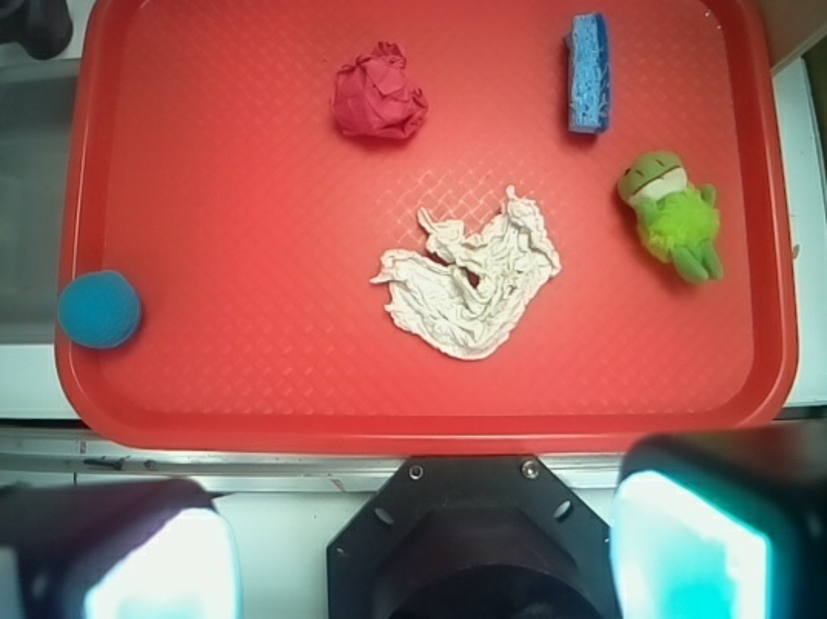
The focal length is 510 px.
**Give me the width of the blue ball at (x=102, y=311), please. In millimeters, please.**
Approximately 39 mm.

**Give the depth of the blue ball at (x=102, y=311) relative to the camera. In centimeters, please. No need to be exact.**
Roughly 25 cm.

